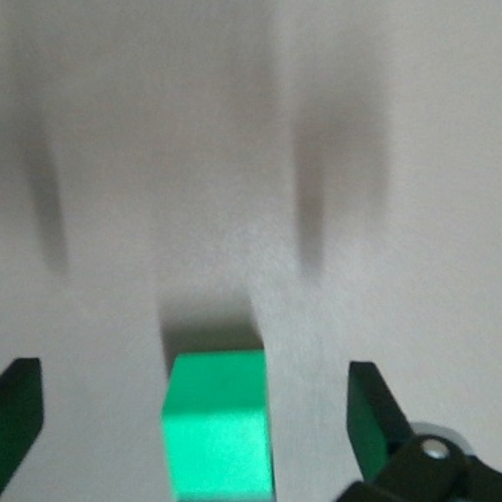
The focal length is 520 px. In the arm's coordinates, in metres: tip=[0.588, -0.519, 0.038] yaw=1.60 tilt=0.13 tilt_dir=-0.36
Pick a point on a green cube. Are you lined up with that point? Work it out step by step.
Green cube: at (218, 427)
Where the gripper would land: (208, 331)
Gap right in the picture ≈ 0.007 m
Gap up in the picture ≈ -0.010 m
Picture right, in the arm's axes = (cos(yaw), sin(yaw)) = (cos(1.60), sin(1.60)) = (-0.029, 1.000)
Picture up, in the arm's axes = (-sin(yaw), cos(yaw)) = (-1.000, -0.029)
Move = gap right * picture right + gap up * picture up = 0.007 * (-0.029, 1.000) + (-0.010) * (-1.000, -0.029) = (0.010, 0.007) m
New position = tip + move = (0.588, -0.519) + (0.010, 0.007) = (0.598, -0.512) m
Distance to move = sqrt(0.010^2 + 0.007^2) = 0.012 m
Lined up (within 0.02 m)? 0.012 < 0.02, so yes
